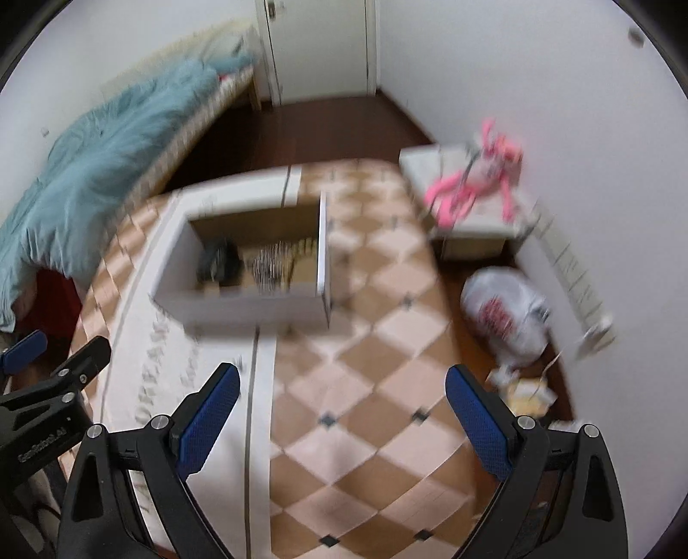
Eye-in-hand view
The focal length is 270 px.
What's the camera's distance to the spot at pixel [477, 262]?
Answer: 82.6 centimetres from the camera.
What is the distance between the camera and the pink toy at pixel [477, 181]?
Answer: It's about 69.2 centimetres away.
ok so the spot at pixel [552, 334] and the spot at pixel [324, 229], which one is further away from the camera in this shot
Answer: the spot at pixel [552, 334]
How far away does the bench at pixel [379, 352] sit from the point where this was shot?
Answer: Its depth is about 25.0 centimetres.
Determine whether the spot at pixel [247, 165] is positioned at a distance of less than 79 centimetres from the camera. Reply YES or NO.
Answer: NO
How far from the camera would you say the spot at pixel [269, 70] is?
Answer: The depth is 157.4 centimetres.
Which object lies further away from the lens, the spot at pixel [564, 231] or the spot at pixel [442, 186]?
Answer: The spot at pixel [442, 186] is the farther one.
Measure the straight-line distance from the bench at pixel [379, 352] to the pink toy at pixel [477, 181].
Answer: Roughly 71.2 centimetres in a straight line.
